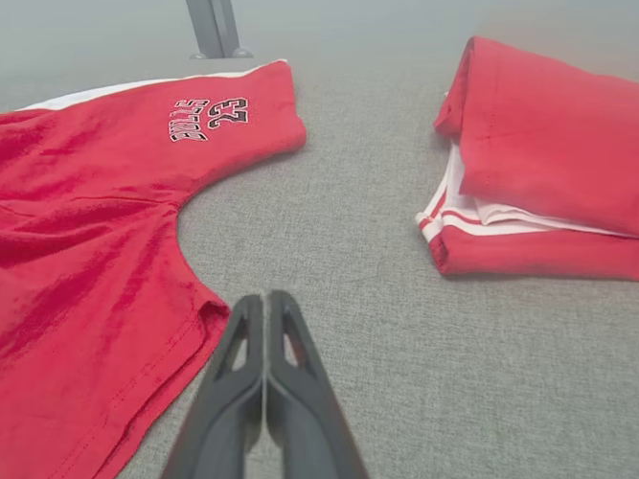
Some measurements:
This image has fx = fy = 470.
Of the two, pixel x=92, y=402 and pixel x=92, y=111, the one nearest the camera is pixel x=92, y=402.
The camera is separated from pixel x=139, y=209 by 29.2 centimetres.
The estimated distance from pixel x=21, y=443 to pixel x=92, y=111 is 24.5 centimetres.
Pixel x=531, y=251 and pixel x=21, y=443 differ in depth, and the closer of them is pixel x=21, y=443.
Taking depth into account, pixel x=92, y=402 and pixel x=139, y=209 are 12.6 centimetres apart.
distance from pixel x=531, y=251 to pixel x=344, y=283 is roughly 9.1 centimetres
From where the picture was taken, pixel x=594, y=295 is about 23.0 centimetres away.
